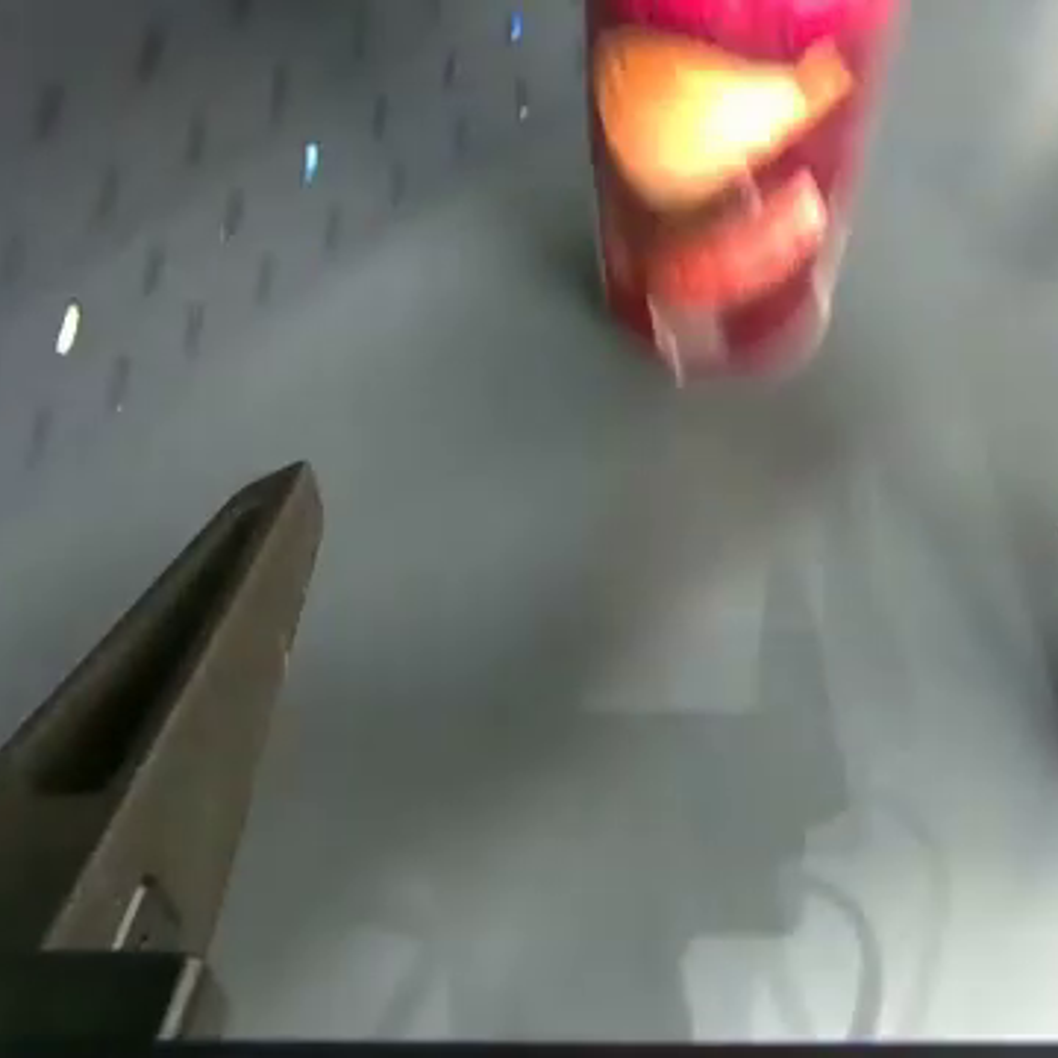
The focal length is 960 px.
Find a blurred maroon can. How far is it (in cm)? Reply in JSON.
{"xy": [715, 177], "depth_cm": 20.2}
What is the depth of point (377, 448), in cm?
26.3
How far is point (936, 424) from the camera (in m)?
0.256
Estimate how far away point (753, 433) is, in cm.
25.7
